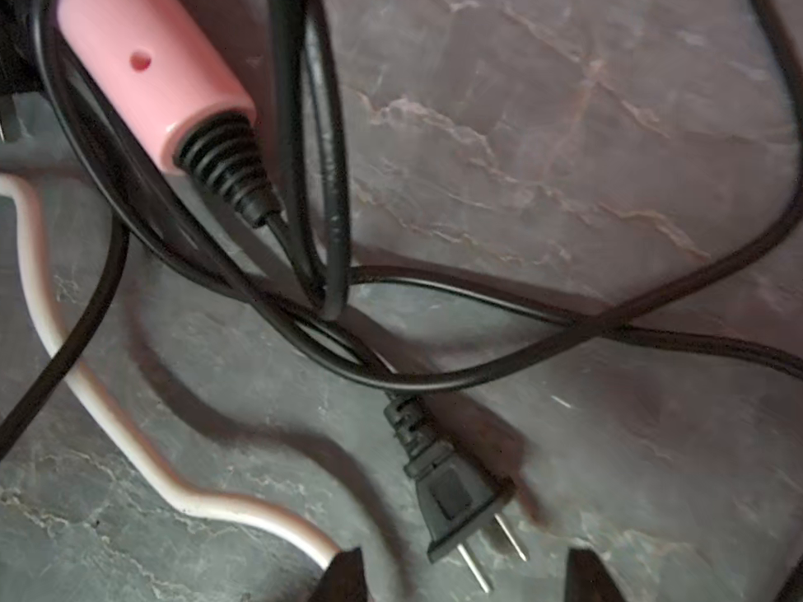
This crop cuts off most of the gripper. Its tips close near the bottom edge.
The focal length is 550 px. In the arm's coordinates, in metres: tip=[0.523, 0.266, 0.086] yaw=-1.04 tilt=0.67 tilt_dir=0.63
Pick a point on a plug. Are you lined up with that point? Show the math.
Plug: pixel (461, 493)
Going straight down, the gripper lands at: (483, 522)
Gap right in the picture: about -0.006 m
Gap up in the picture: about 0.006 m
Picture right, in the arm's axes = (cos(yaw), sin(yaw)) = (cos(-1.04), sin(-1.04)) = (0.506, -0.862)
Picture up, in the arm's axes = (-sin(yaw), cos(yaw)) = (0.862, 0.506)
Move = gap right * picture right + gap up * picture up = -0.006 * (0.506, -0.862) + 0.006 * (0.862, 0.506) = (0.002, 0.008) m
New position = tip + move = (0.523, 0.266) + (0.002, 0.008) = (0.525, 0.274) m
Length of the move = sqrt(0.002^2 + 0.008^2) = 0.008 m
Lined up (within 0.02 m)? 0.008 < 0.02, so yes
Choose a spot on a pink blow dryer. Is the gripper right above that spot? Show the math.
Pink blow dryer: pixel (137, 40)
Going straight down, the gripper lands at: (483, 522)
Gap right in the picture: about -0.094 m
Gap up in the picture: about 0.118 m
Picture right, in the arm's axes = (cos(yaw), sin(yaw)) = (cos(-1.04), sin(-1.04)) = (0.506, -0.862)
Picture up, in the arm's axes = (-sin(yaw), cos(yaw)) = (0.862, 0.506)
Move = gap right * picture right + gap up * picture up = -0.094 * (0.506, -0.862) + 0.118 * (0.862, 0.506) = (0.054, 0.141) m
New position = tip + move = (0.523, 0.266) + (0.054, 0.141) = (0.577, 0.407) m
Length of the move = sqrt(0.054^2 + 0.141^2) = 0.151 m
Lined up (within 0.02 m)? 0.151 >= 0.02, so no
